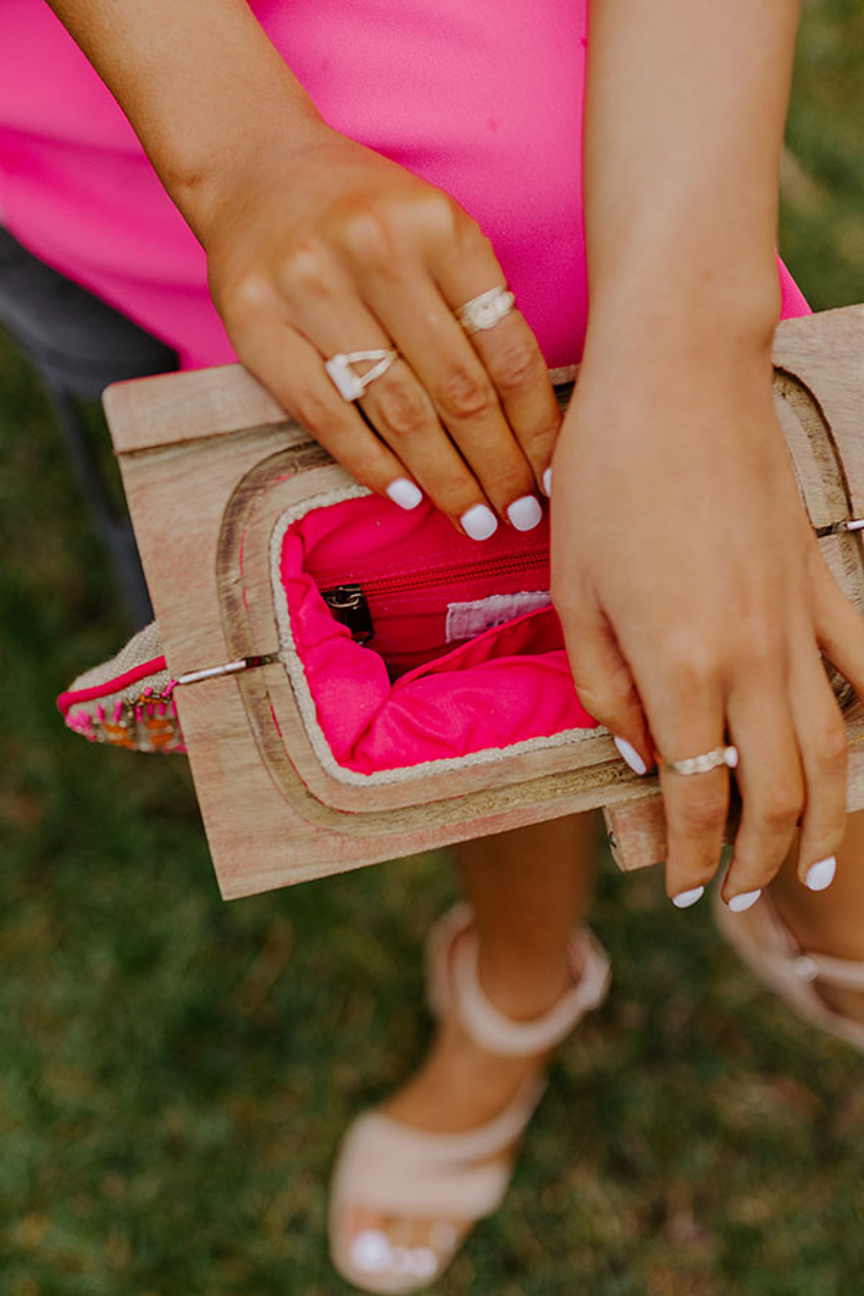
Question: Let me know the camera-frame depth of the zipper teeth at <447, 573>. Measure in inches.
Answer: 22.5 in

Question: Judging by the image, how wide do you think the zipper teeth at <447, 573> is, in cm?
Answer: 0.5 cm

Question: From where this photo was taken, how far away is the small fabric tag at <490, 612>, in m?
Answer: 0.587 m

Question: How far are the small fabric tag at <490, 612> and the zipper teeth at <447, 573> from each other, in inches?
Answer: 1.0 in

